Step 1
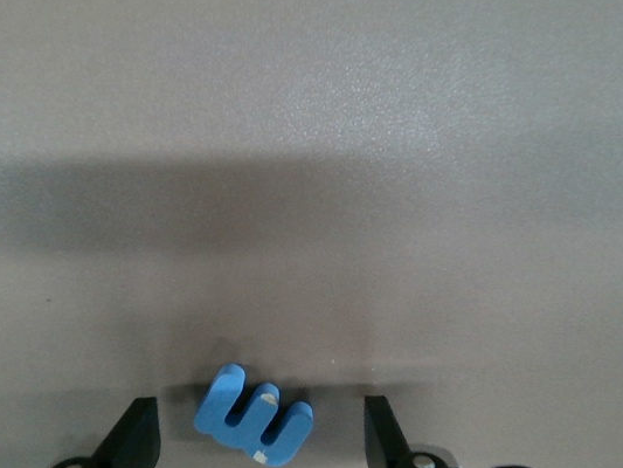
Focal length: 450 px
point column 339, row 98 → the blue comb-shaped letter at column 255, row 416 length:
10 cm.
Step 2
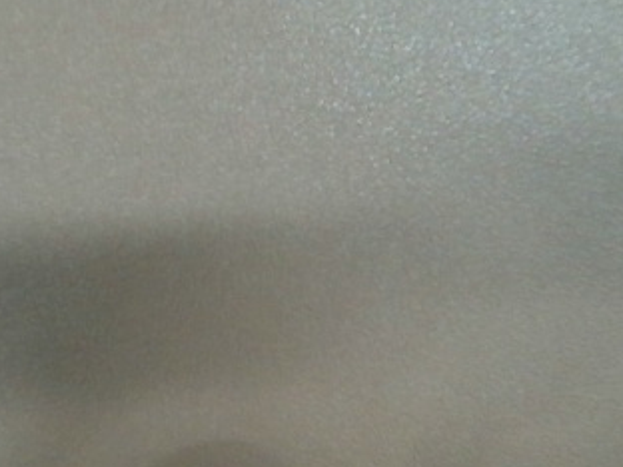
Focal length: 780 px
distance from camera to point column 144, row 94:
14 cm.
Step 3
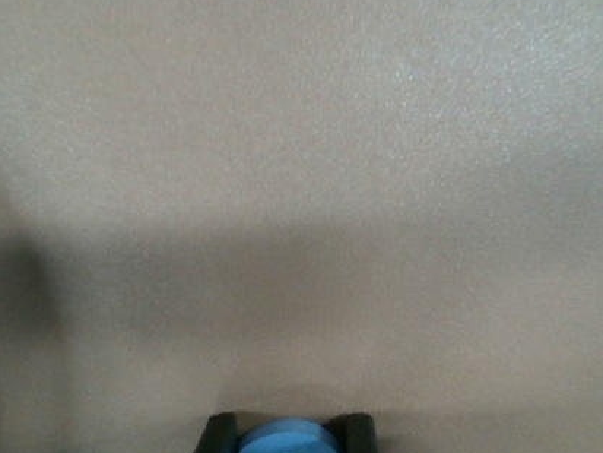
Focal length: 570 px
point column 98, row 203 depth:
15 cm.
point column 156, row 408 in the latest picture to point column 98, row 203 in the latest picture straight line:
6 cm.
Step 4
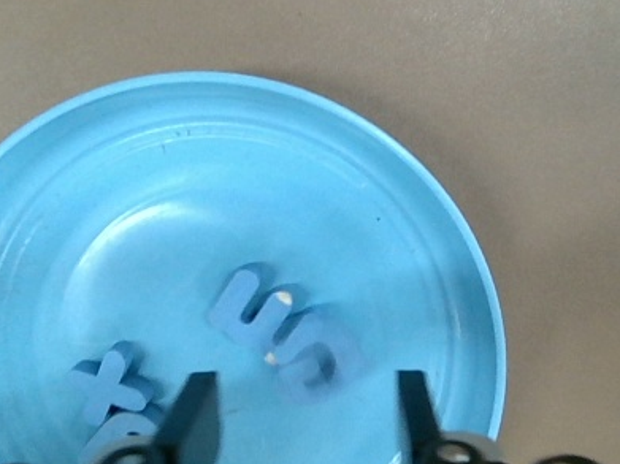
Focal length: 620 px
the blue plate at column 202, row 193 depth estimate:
22 cm.
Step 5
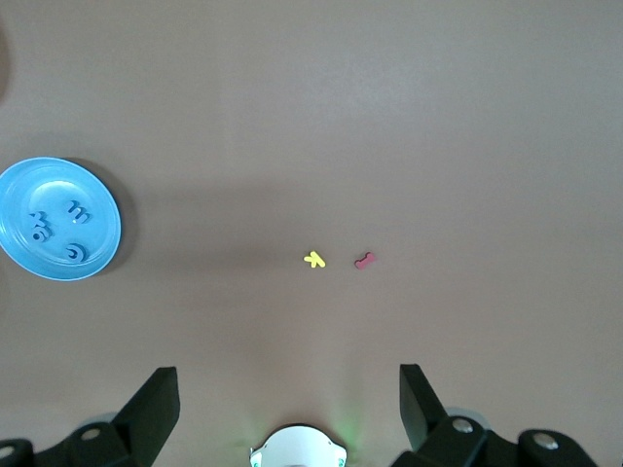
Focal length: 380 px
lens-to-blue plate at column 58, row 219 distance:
60 cm.
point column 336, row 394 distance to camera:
71 cm.
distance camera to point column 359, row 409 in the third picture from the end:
15 cm.
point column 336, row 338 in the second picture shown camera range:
14 cm.
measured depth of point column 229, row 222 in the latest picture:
61 cm.
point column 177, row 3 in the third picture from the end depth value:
15 cm.
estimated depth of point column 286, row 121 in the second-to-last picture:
20 cm.
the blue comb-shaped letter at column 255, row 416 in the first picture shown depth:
15 cm.
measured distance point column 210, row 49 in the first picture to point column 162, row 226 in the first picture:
5 cm.
